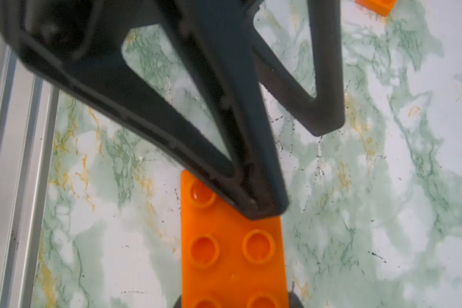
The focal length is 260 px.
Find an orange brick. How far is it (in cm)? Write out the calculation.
Position in the image: (228, 280)
Edges: (182, 286), (286, 284)
Size in the image = √((286 − 182)² + (286 − 284)²) = 104 px
True size ≈ 3.0 cm
Depth = focal length × true size / size in the image = 260 × 3.0 / 104 = 7.5 cm
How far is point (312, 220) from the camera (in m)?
0.209
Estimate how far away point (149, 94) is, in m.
0.075
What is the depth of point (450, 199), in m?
0.207
